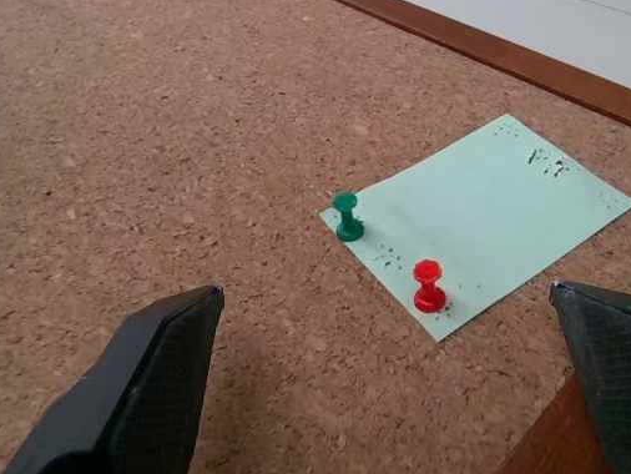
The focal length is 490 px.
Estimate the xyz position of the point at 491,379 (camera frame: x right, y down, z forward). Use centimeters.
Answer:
(3.8, 3.1, 10.2)

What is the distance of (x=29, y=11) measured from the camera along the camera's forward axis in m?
0.241

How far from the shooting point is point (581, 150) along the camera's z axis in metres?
0.150

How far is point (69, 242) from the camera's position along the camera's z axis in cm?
13.8

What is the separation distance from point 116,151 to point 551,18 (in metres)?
0.188

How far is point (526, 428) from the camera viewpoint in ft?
0.311

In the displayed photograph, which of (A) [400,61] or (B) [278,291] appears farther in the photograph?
(A) [400,61]

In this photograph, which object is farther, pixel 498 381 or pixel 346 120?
pixel 346 120

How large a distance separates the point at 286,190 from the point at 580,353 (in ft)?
0.292

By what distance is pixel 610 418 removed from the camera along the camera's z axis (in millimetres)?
79

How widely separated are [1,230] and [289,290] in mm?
87

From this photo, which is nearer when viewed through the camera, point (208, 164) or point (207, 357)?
point (207, 357)

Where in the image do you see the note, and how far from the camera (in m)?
(495, 213), 0.134 m

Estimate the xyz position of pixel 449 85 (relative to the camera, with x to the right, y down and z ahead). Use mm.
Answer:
(49, -55, 178)

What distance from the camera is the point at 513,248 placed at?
0.412ft

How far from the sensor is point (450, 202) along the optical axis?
0.453 feet

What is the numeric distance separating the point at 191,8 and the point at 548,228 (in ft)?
0.623

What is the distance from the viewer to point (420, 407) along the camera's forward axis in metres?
0.099
